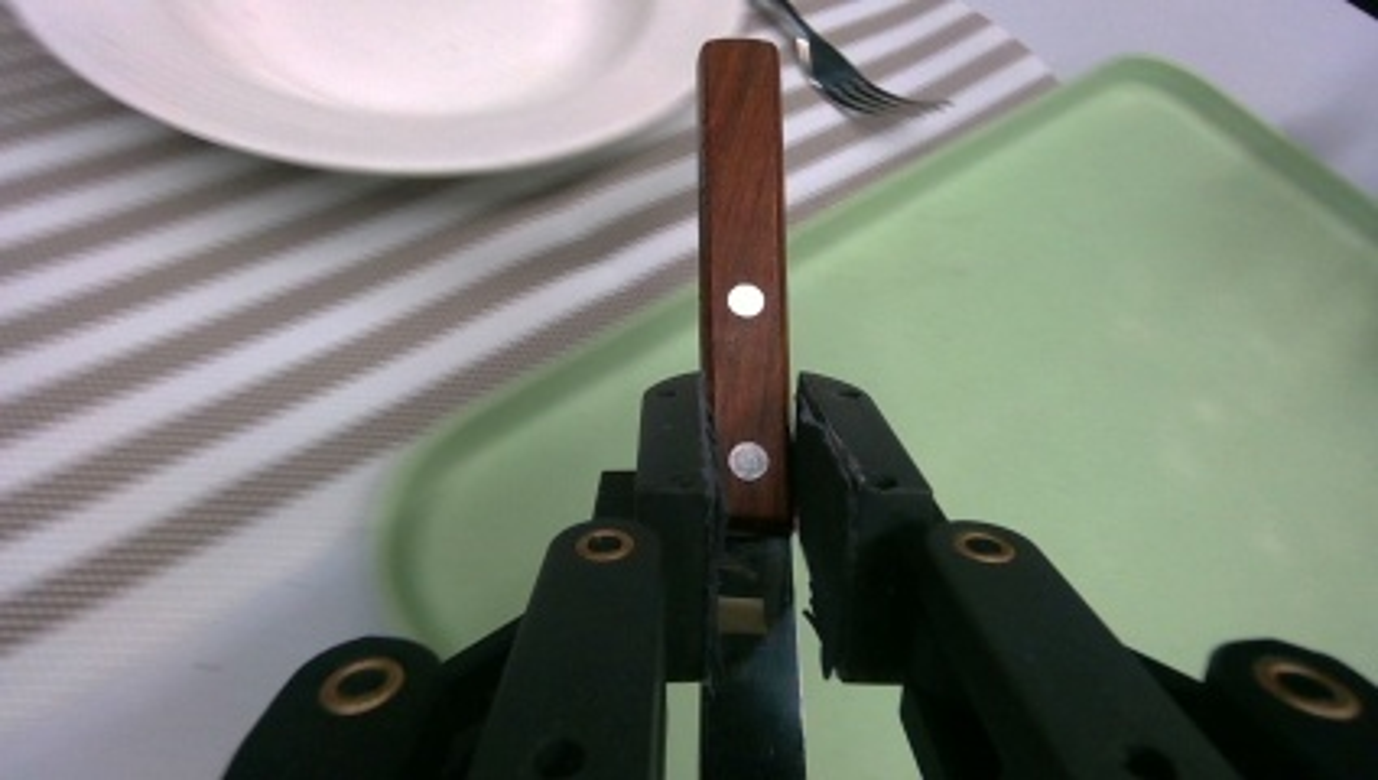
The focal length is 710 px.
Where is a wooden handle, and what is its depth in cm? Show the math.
Pixel: (742, 329)
Endpoints: (699, 287), (784, 285)
Apparent span = √((784 - 699)² + (287 - 285)²) = 85 px
Physical span ≈ 1.1 cm
Depth = focal length × physical span / apparent span = 710 × 1.1 / 85 = 9.2 cm
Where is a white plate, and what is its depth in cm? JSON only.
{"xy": [362, 86], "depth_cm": 21.8}
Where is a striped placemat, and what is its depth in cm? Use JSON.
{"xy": [264, 310], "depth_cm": 18.3}
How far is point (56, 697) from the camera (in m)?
0.136
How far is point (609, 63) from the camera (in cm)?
22.5
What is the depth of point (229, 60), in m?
0.199
